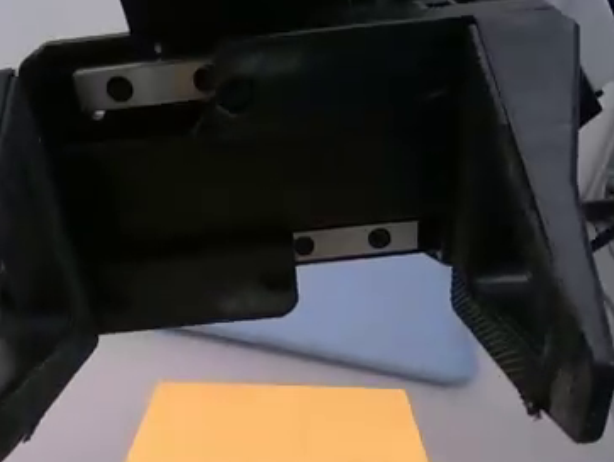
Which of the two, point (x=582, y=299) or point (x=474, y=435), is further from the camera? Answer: Out of point (x=582, y=299) and point (x=474, y=435), the one further from the camera is point (x=474, y=435).
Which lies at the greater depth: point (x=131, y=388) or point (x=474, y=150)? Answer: Of point (x=131, y=388) and point (x=474, y=150), the one sitting further away is point (x=131, y=388).
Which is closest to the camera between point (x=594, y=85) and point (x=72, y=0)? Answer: Of point (x=594, y=85) and point (x=72, y=0), nearest the camera position is point (x=594, y=85).
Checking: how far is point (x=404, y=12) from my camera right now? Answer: In camera coordinates, point (x=404, y=12) has a depth of 0.143 m.
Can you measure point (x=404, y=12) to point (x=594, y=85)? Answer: The straight-line distance between point (x=404, y=12) and point (x=594, y=85) is 0.128 m.
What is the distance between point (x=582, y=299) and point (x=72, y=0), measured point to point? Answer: Between point (x=582, y=299) and point (x=72, y=0), the distance is 0.881 m.
